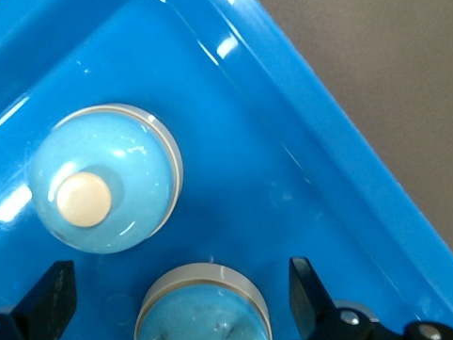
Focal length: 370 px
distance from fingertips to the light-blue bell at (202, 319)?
25 millimetres.
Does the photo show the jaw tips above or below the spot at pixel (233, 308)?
Above.
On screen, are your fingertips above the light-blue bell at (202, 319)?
Yes.
